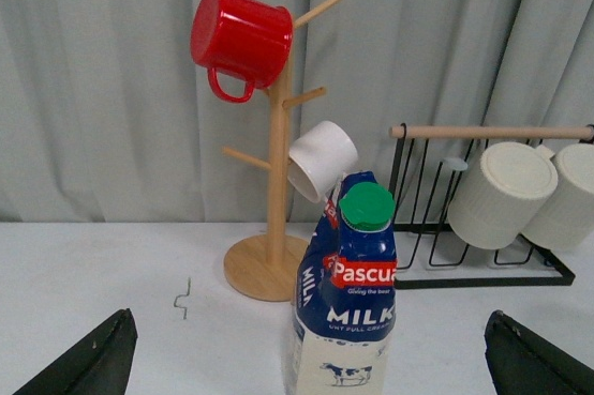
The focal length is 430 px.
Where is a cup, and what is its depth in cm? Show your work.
Position in the image: (324, 153)
Edge pixels: (293, 185), (346, 132)
Span in pixels = √((346 - 293)² + (185 - 132)²) = 75 px
Real span ≈ 8.4 cm
Depth = focal length · real span / span in pixels = 430 · 8.4 / 75 = 48.2 cm
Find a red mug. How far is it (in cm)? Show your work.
Position in the image: (240, 38)
Edge pixels: (191, 33), (284, 63)
Span in pixels = √((284 - 191)² + (63 - 33)²) = 98 px
Real span ≈ 8.8 cm
Depth = focal length · real span / span in pixels = 430 · 8.8 / 98 = 38.6 cm
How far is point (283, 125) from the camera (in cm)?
43.1
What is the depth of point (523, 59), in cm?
49.4
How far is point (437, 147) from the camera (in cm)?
54.2
